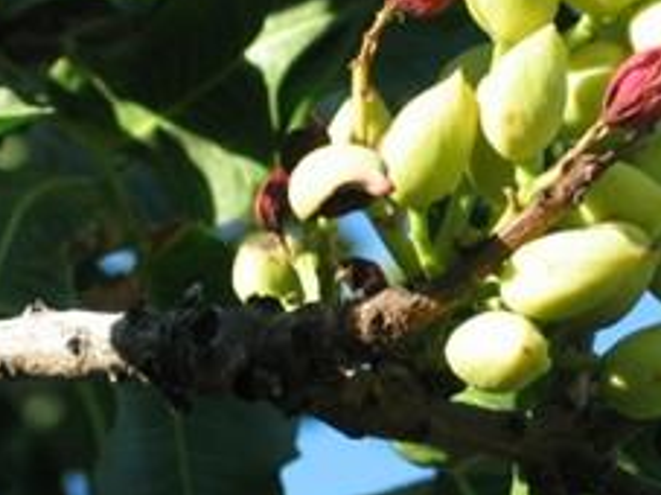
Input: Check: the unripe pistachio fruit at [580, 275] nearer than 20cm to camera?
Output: no
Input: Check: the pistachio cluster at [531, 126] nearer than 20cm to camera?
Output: no
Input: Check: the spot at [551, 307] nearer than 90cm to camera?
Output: yes
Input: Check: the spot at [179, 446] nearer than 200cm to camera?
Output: yes
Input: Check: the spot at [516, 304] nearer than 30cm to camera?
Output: no
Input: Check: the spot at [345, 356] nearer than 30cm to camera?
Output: no
